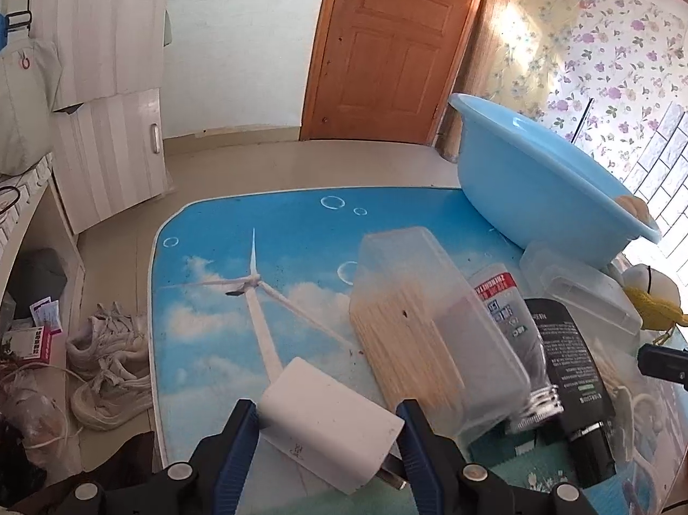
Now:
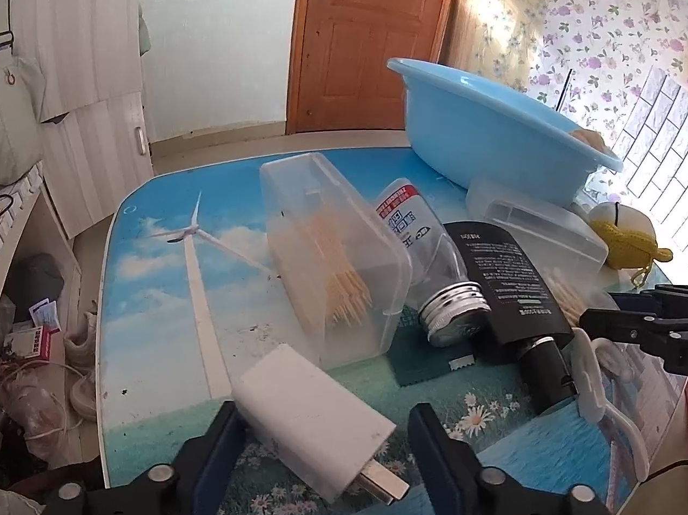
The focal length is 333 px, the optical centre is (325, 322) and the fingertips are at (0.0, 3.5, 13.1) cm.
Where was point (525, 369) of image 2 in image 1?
[574, 448]
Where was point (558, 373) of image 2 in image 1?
[605, 458]
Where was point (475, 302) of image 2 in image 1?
[557, 404]
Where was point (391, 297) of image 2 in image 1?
[494, 397]
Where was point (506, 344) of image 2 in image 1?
[569, 433]
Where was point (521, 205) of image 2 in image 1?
[580, 283]
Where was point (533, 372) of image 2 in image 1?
[582, 454]
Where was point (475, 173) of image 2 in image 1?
[531, 235]
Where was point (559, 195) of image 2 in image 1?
[600, 259]
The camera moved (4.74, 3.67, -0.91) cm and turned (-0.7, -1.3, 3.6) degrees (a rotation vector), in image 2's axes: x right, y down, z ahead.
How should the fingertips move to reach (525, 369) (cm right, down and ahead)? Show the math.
Match in image 1: (574, 448)
Lens distortion: too large to triangulate
Depth ~ 14.0 cm
Right of the camera ~ 9.8 cm
Down from the camera ~ 2.3 cm
From the fingertips = (right, down, depth) - fingertips = (9.8, 2.3, 14.0) - (0.0, 3.5, 13.1) = (9.8, -1.2, 0.9) cm
Is that point where the fingertips would close? no
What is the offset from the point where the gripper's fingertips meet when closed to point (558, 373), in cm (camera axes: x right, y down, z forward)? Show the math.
Match in image 1: (605, 458)
Lens distortion: too large to triangulate
Depth ~ 12.5 cm
Right of the camera ~ 10.8 cm
Down from the camera ~ 2.3 cm
From the fingertips = (right, down, depth) - fingertips = (10.8, 2.3, 12.5) - (0.0, 3.5, 13.1) = (10.8, -1.2, -0.6) cm
Is that point where the fingertips would close? no
